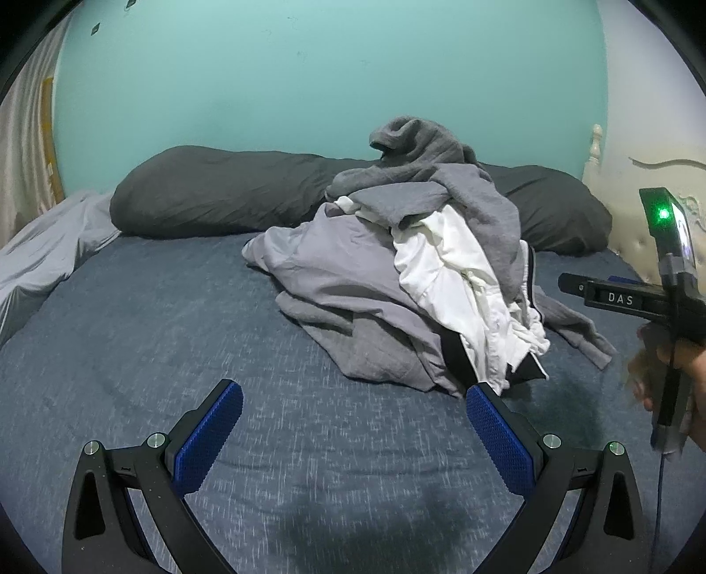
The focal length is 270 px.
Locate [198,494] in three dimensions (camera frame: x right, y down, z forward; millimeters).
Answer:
(-160, 200, 194)

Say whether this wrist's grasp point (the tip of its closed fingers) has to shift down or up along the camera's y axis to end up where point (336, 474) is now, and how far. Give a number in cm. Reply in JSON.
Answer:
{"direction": "down", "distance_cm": 14.4}

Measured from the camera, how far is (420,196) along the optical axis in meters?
0.36

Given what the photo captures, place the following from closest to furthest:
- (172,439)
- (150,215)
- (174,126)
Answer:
(172,439) < (150,215) < (174,126)

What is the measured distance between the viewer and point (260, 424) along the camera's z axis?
11.03 inches

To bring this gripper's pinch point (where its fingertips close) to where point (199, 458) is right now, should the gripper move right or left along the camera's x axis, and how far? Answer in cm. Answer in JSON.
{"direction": "left", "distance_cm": 5.1}

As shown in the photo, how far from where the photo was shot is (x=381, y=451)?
265mm

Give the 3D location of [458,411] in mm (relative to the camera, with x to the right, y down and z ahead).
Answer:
(133, 141, 309)

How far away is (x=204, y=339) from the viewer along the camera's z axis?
1.247ft

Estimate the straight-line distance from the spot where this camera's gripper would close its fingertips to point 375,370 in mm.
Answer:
208

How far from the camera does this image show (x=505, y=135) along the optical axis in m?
0.80

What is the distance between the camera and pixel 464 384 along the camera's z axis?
0.32 meters

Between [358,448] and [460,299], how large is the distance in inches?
8.41

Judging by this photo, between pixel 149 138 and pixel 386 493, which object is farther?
pixel 149 138

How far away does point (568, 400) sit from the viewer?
0.31 meters

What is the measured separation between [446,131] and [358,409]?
1.534 feet

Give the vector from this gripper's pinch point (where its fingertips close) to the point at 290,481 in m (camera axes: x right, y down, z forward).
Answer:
(-0.065, 0.149, 0.098)

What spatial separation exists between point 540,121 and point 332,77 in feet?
2.77

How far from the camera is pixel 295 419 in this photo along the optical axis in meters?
0.29

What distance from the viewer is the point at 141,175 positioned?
0.58m

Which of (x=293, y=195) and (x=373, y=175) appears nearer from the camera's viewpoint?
(x=373, y=175)

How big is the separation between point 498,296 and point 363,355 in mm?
194

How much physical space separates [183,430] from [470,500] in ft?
0.93

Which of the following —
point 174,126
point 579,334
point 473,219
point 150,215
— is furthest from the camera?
point 174,126

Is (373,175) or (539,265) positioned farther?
(539,265)

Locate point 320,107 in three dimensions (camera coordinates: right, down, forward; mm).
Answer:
(-116, -671, 768)

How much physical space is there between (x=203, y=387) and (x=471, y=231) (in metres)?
0.42
